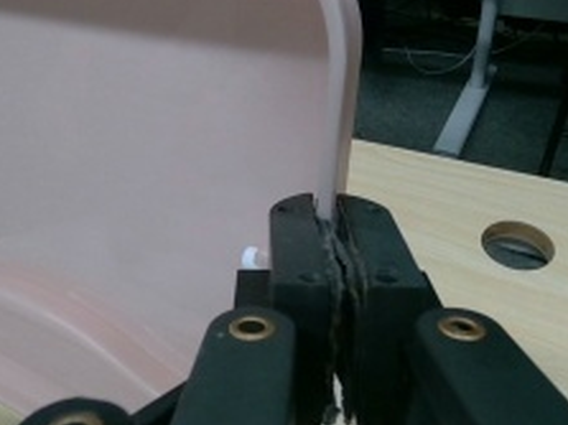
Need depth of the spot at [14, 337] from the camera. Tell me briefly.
19.7 cm from the camera.

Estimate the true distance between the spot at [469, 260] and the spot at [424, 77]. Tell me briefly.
Roughly 150.8 cm.

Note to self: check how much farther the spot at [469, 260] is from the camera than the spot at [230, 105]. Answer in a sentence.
It's 24.8 cm farther away.

